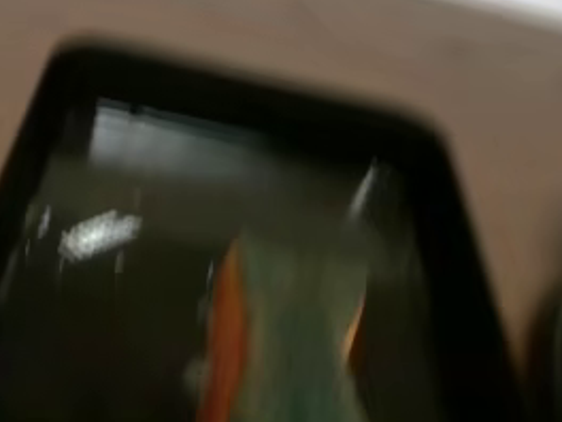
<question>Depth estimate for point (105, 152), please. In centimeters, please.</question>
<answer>31.3 cm</answer>
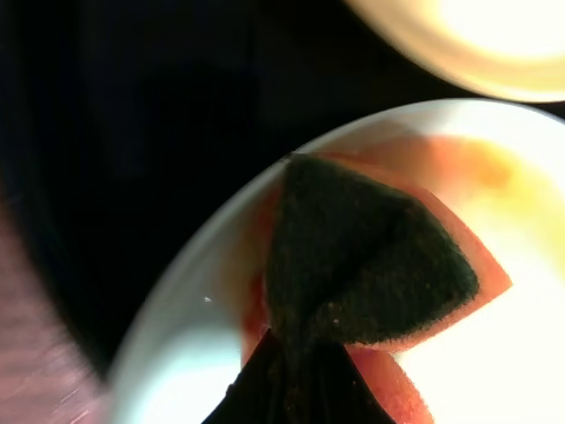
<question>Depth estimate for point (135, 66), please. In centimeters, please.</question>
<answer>9.2 cm</answer>
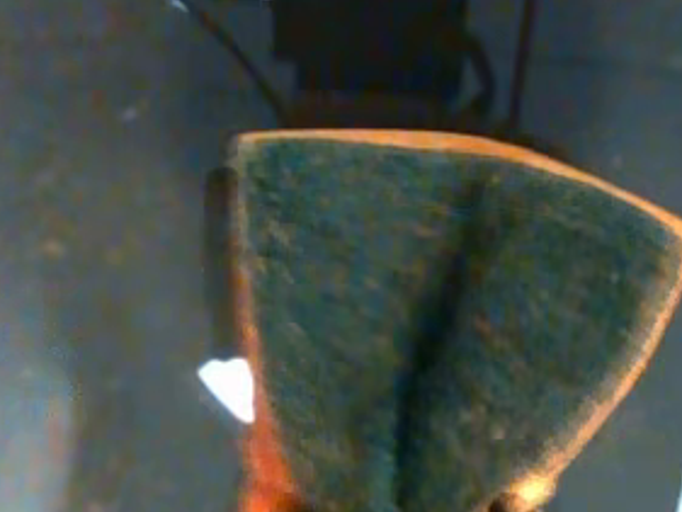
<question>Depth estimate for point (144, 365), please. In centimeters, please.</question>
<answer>13.6 cm</answer>
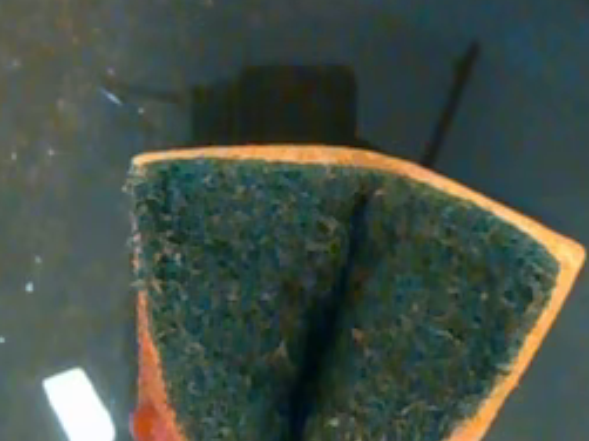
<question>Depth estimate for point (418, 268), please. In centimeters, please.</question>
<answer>8.7 cm</answer>
